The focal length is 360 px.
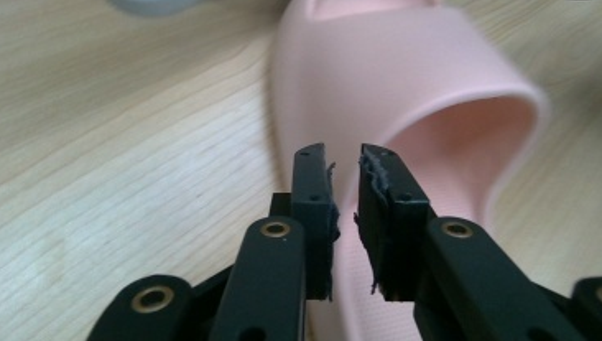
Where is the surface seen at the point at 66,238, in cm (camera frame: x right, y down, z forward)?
(-9.4, 2.7, 14.4)

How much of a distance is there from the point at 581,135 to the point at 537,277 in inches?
4.91

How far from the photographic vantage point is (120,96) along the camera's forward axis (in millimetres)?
171

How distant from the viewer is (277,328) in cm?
5.0

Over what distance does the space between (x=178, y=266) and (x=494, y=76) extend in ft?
0.484

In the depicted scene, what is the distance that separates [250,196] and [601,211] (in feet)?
0.776

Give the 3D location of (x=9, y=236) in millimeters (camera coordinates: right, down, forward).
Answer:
(-113, 25, 139)

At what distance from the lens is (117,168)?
0.521ft

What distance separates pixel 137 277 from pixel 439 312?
0.400ft

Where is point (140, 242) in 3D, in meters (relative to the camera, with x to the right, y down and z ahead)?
(-0.067, 0.030, 0.151)

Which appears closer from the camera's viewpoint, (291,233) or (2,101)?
(291,233)

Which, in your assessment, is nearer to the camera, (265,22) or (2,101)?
(2,101)

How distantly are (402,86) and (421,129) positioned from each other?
0.073m

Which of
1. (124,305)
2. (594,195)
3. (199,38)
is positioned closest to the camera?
(124,305)

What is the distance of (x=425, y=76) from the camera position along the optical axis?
5.17 inches

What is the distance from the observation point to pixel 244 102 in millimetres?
188

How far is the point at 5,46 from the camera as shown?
0.164 metres

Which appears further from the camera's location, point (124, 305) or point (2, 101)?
point (2, 101)

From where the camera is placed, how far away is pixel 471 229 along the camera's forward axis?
7.2 centimetres

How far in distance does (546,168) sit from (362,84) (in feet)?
0.554

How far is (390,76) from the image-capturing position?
142 mm

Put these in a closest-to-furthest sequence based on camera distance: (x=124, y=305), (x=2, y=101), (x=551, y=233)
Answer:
(x=124, y=305), (x=2, y=101), (x=551, y=233)

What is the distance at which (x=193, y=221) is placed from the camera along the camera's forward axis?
16.0 cm
